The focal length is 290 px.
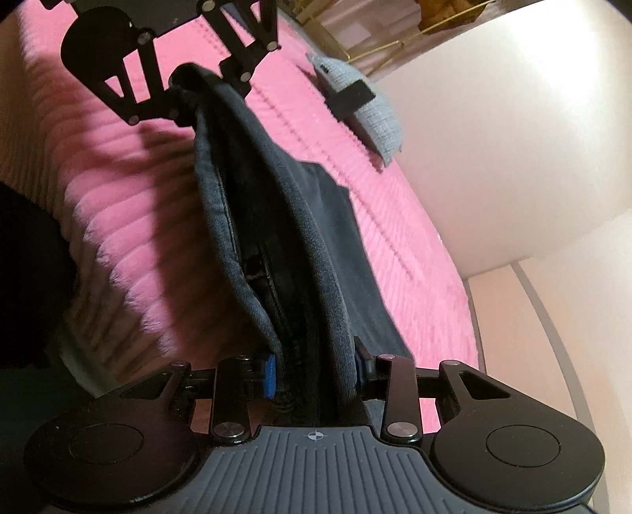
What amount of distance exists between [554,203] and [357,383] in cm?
159.3

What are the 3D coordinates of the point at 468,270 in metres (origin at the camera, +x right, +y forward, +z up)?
(0.855, 1.406, 0.003)

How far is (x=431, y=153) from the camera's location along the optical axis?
1.215 meters

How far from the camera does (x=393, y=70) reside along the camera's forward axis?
3.706 ft

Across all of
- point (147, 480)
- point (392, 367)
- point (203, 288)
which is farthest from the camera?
point (203, 288)

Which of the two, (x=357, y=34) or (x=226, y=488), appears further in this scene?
(x=357, y=34)

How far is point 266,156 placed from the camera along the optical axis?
11.8 centimetres

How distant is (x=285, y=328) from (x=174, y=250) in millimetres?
103

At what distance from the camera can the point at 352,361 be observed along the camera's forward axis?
0.103 metres

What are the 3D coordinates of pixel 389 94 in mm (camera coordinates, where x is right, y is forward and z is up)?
(383, 1171, 831)

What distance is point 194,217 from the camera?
0.188 metres

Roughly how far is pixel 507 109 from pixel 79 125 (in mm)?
1513

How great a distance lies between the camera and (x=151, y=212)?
0.175 meters

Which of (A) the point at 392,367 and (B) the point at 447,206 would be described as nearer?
(A) the point at 392,367

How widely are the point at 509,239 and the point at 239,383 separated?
5.167ft

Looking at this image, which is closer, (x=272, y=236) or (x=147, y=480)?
(x=147, y=480)

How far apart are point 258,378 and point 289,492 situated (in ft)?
0.166

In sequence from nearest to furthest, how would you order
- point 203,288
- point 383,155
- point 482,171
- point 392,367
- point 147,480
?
point 147,480 → point 392,367 → point 203,288 → point 383,155 → point 482,171

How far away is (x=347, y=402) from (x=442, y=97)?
143.0cm

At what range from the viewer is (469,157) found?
115.7cm

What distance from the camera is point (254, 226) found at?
0.408ft

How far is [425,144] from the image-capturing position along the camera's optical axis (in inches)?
47.48

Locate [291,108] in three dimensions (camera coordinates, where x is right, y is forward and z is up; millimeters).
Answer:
(-34, 514, 318)
